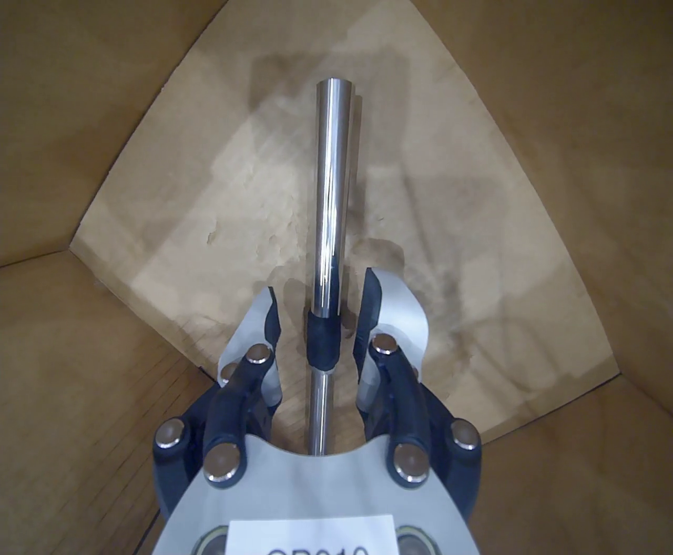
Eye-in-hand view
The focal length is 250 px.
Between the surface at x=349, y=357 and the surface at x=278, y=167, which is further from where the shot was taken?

The surface at x=349, y=357 is deeper.

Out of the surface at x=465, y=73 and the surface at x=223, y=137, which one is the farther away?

The surface at x=223, y=137 is more distant.

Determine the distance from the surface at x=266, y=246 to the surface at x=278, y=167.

Approximately 42mm.

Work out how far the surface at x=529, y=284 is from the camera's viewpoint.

That's 134mm.

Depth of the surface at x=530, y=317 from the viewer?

141mm.

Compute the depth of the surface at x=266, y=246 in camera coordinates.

Estimated at 142mm.

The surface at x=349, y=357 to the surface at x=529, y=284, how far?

It's about 111mm.

